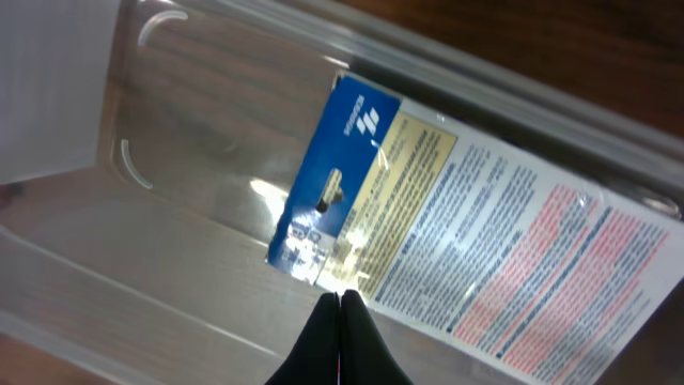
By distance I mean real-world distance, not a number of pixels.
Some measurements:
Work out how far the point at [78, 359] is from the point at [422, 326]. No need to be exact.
The distance is about 0.26 m.
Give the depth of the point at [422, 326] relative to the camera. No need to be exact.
0.17 m.
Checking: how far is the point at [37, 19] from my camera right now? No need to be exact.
Around 0.19 m.
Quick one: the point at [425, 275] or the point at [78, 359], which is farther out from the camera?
Looks like the point at [78, 359].
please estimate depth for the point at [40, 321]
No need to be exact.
The depth is 0.25 m.
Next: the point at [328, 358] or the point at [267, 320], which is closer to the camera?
The point at [328, 358] is nearer.
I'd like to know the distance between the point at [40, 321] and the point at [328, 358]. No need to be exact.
I get 0.30 m.
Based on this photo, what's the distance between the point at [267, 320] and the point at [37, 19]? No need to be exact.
Estimated: 0.22 m.
